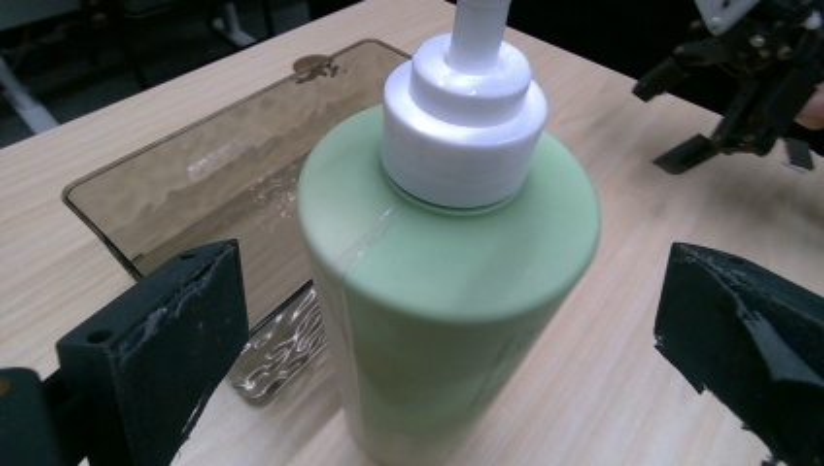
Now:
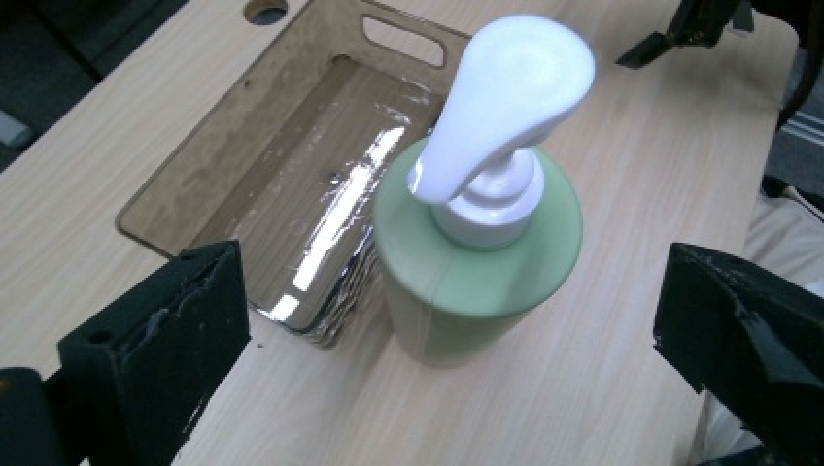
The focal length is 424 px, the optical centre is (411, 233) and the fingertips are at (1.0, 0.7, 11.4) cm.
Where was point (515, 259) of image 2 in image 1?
[492, 238]
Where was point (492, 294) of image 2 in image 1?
[445, 282]
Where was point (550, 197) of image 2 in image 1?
[558, 167]
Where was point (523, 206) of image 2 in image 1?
[510, 130]
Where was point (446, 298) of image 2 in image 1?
[368, 272]
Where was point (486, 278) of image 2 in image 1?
[441, 257]
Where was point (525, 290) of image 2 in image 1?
[498, 287]
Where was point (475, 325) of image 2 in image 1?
[412, 332]
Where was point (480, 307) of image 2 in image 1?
[421, 299]
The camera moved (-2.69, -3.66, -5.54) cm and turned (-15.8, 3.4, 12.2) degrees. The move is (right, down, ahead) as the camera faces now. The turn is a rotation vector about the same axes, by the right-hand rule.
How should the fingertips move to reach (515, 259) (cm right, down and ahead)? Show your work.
In image 1: (492, 238)
Lens distortion: small
Corrected for the turn = (492, 238) rotated by (15.8, -3.4, -12.2) degrees = (455, 104)
Shift in y = 104 − 259 = -155 px
Pixels from centre = 104 − 233 = -129 px
Depth = (focal length × move down − pixels from centre × move ahead) / shift = (424 × (-3.66) − (-129) × (-5.54)) / (-155) = (-1551.84 − 714.66) / (-155) = -2266.5 / (-155) = 14.6 cm
Right of the camera = (x − centre x) × depth / focal length = (515 − 411) × 14.6 / 424 = 3.6 cm
Down from the camera = (y − centre y) × depth / focal length = (259 − 233) × 14.6 / 424 = 0.9 cm
From the fingertips = (right, down, depth) − fingertips = (3.6, 0.9, 14.6) − (1.0, 0.7, 11.4) = (2.6, 0.2, 3.2) cm
If I closed now, would that point be between the fingertips? no
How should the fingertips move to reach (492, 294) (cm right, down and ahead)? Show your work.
In image 1: (445, 282)
Lens distortion: small
Corrected for the turn = (445, 282) rotated by (15.8, -3.4, -12.2) degrees = (417, 159)
Shift in y = 159 − 294 = -135 px
Pixels from centre = 159 − 233 = -74 px
Depth = (focal length × move down − pixels from centre × move ahead) / shift = (424 × (-3.66) − (-74) × (-5.54)) / (-135) = (-1551.84 − 409.96) / (-135) = -1961.8 / (-135) = 14.5 cm
Right of the camera = (x − centre x) × depth / focal length = (492 − 411) × 14.5 / 424 = 2.8 cm
Down from the camera = (y − centre y) × depth / focal length = (294 − 233) × 14.5 / 424 = 2.1 cm
From the fingertips = (right, down, depth) − fingertips = (2.8, 2.1, 14.5) − (1.0, 0.7, 11.4) = (1.8, 1.4, 3.1) cm
If I closed now, would that point be between the fingertips? no
